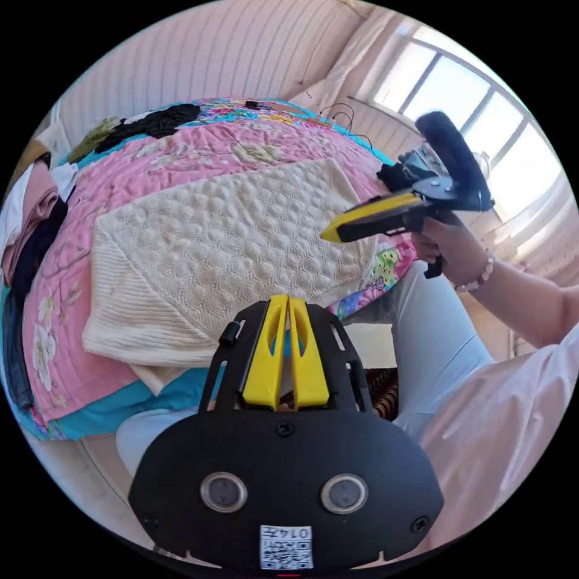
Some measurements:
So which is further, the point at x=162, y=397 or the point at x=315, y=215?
point at x=315, y=215
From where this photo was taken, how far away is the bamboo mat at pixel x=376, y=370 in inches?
bamboo mat not visible
